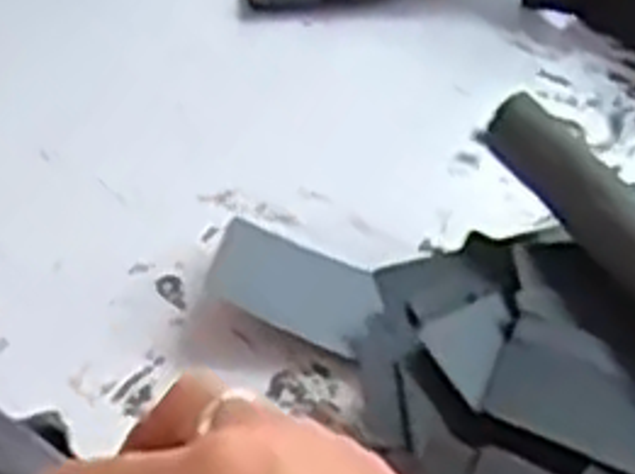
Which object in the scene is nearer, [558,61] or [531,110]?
[531,110]

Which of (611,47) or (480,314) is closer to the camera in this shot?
(480,314)

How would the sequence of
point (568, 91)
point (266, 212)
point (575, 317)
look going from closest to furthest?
point (575, 317) → point (266, 212) → point (568, 91)

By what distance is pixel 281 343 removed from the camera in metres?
0.54

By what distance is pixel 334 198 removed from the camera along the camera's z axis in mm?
594

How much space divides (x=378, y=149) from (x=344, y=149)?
16 mm

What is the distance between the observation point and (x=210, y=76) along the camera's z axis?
0.62 m

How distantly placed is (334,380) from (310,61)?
16.9 cm

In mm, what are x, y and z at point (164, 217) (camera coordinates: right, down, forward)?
(-64, -8, 580)

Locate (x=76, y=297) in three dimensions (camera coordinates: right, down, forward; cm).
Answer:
(-9.6, 2.4, 55.3)

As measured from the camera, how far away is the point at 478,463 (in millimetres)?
492

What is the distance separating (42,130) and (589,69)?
0.25 m

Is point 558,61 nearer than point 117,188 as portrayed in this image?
No

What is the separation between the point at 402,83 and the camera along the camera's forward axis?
64.7cm

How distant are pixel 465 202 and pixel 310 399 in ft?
0.39

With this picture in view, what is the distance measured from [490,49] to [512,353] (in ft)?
0.65

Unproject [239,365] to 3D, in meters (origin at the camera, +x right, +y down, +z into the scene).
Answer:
(-0.030, 0.049, 0.534)

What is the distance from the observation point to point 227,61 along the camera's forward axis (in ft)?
2.04

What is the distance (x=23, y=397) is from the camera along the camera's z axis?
51.8cm

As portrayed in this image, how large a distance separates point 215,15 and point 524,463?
0.869 feet

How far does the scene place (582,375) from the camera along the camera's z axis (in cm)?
50.2

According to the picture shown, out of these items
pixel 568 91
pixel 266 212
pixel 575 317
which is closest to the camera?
pixel 575 317

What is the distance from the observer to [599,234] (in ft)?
1.72
